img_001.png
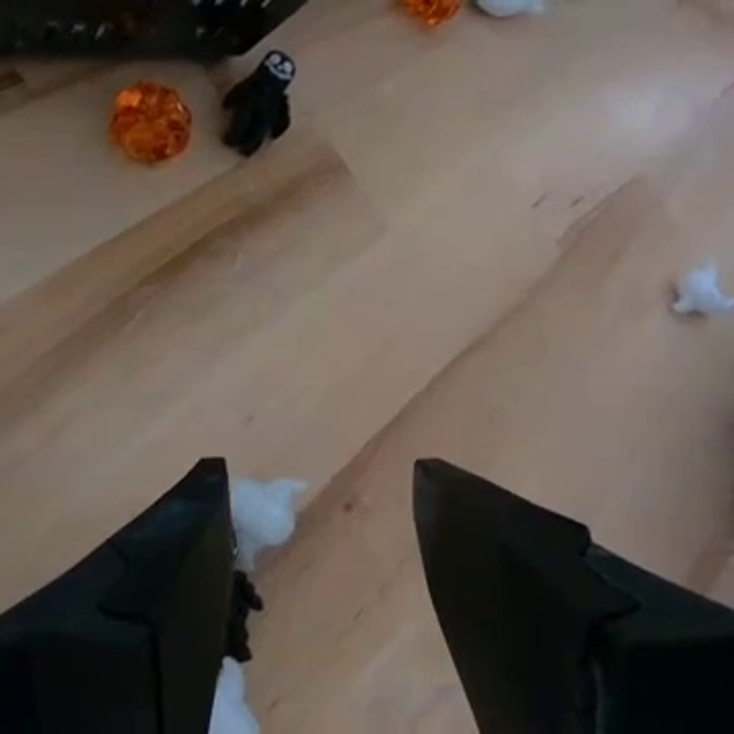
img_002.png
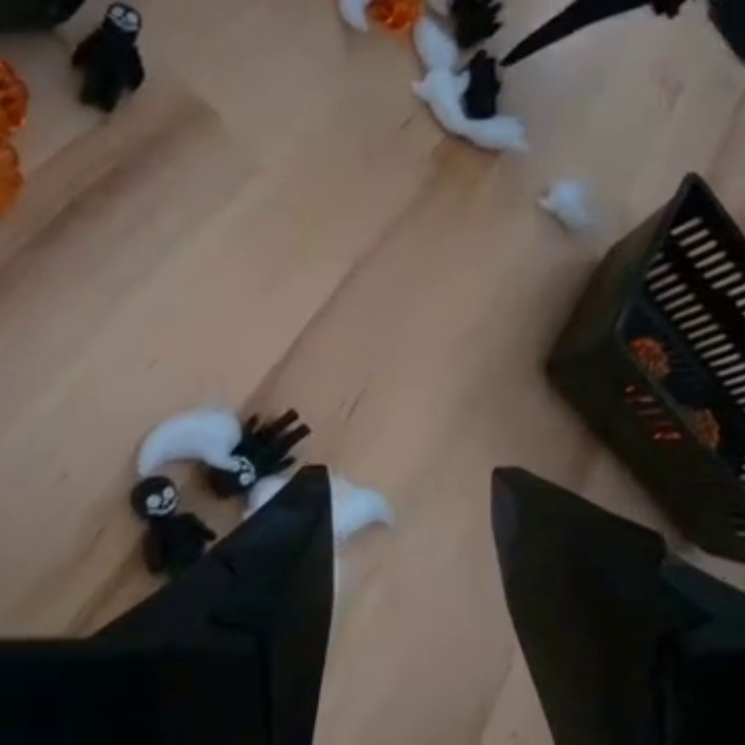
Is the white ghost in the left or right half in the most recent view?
Left.
